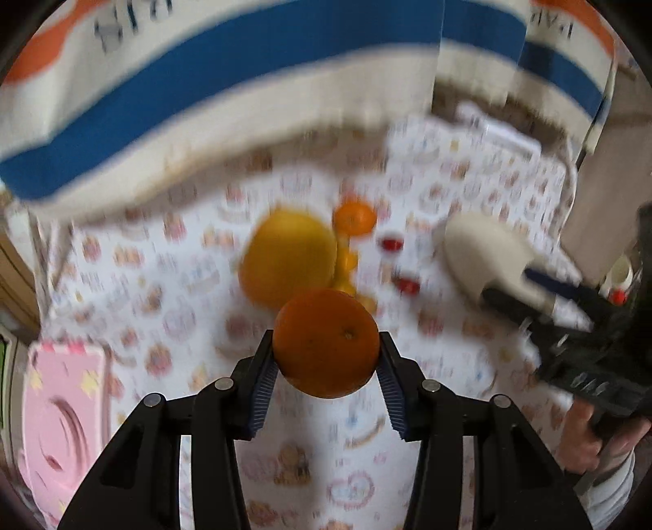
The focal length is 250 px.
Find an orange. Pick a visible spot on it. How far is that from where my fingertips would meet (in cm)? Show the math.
Where the fingertips would meet: at (324, 337), depth ≈ 13.1 cm
Orange: at (324, 341), depth ≈ 9.6 cm
Ahead = object depth − fingertip depth = 9.6 − 13.1 = -3.5 cm
Right of the fingertips ≈ 0.0 cm
Down from the fingertips ≈ -0.8 cm
Straight-line distance = √(ahead² + right² + down²) = √((-3.5)² + 0.0² + (-0.8)²) = 3.6 cm
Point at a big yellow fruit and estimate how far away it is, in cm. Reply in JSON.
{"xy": [290, 256], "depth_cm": 17.9}
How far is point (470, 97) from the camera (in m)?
0.313
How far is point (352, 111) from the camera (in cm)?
14.1
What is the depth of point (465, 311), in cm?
24.5
